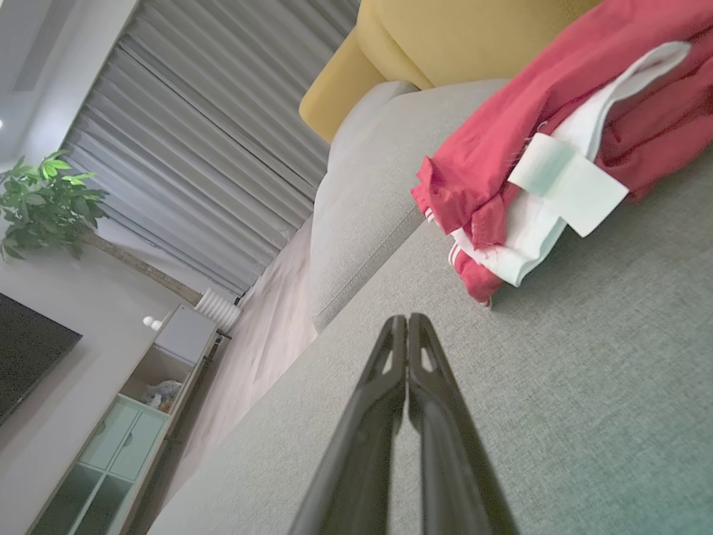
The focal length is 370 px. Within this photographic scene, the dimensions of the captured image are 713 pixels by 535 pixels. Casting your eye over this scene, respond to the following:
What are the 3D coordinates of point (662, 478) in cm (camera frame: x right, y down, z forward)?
(9.9, 6.8, 10.0)

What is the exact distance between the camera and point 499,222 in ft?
0.60

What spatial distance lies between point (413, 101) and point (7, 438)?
8.639 ft

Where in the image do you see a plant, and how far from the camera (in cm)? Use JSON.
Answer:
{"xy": [46, 200], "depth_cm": 284.9}

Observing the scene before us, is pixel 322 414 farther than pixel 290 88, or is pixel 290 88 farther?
pixel 290 88

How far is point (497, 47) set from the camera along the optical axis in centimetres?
62.1

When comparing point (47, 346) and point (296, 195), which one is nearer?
point (47, 346)

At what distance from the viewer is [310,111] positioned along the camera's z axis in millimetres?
2771

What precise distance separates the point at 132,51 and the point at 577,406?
4.14 meters

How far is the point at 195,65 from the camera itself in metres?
3.36

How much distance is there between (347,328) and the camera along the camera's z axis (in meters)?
0.37

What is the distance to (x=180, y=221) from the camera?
3909 mm

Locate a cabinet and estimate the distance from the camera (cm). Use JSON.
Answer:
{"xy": [144, 416], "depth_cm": 221.2}

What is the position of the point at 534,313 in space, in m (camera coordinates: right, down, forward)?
(0.092, 0.024, 0.179)

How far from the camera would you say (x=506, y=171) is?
186mm

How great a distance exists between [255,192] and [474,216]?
12.547 feet

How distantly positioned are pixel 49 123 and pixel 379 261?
4.13m

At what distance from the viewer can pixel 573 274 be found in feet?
0.57

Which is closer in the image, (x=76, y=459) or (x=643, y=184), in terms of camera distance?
(x=643, y=184)
